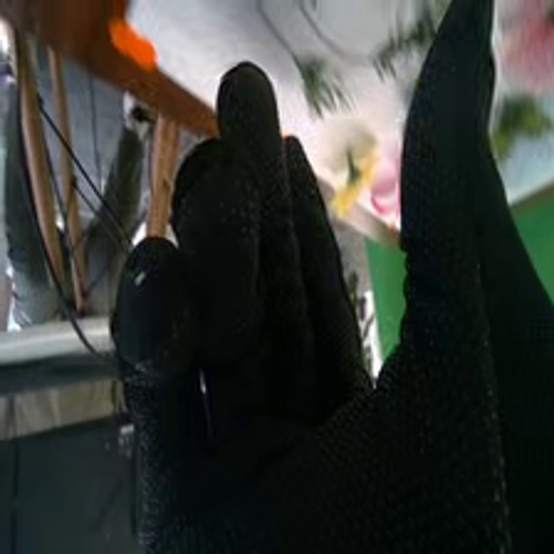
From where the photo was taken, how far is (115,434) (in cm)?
56.6

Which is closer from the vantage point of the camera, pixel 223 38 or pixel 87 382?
pixel 223 38

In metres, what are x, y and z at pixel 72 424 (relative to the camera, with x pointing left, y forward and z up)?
(0.398, 0.533, -0.161)

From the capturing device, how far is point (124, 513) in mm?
556

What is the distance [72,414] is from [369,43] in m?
0.63

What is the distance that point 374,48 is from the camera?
156 mm

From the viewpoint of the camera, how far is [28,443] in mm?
499

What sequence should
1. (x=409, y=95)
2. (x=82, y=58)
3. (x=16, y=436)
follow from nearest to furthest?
(x=82, y=58)
(x=409, y=95)
(x=16, y=436)

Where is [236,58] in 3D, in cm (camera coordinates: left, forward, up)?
(2.3, 14.9, 6.5)

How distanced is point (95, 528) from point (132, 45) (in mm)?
590

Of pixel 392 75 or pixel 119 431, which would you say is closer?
pixel 392 75

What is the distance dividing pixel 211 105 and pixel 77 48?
6.6 centimetres

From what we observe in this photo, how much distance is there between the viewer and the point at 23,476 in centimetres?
49.1

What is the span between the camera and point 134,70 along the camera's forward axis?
14.5 cm

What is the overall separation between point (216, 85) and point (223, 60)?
0.041 feet

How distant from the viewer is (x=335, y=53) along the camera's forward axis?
6.09 inches

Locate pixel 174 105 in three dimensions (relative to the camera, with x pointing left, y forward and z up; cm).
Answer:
(6.2, 16.4, 5.6)

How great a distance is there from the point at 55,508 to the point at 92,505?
57 mm

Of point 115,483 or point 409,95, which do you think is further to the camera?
point 115,483

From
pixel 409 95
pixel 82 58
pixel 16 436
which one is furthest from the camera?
pixel 16 436

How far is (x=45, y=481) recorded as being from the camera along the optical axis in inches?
19.87

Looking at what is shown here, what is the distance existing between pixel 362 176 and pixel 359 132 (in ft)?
0.07

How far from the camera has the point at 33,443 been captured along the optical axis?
50.2 cm
